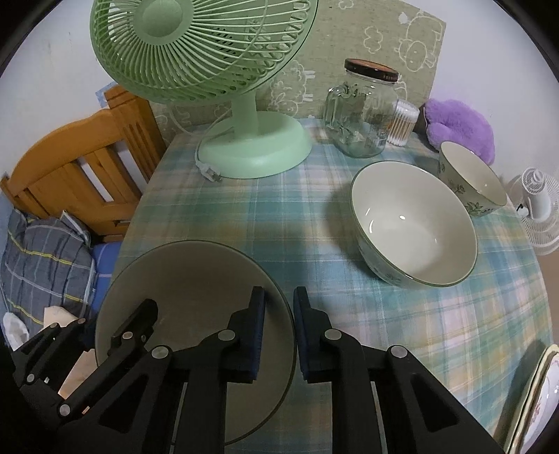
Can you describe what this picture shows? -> A black robot gripper is over a wooden table that holds several plain round containers, a glass jar and a green fan, with a wooden chair beside it.
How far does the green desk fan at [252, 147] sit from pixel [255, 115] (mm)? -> About 50 millimeters.
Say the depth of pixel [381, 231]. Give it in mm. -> About 192 millimeters.
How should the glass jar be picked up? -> Gently, by its sides
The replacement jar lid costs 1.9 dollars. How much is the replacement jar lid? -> 1.9 dollars
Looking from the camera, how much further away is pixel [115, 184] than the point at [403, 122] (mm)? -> About 166 millimeters.
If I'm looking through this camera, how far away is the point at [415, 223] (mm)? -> About 189 millimeters.
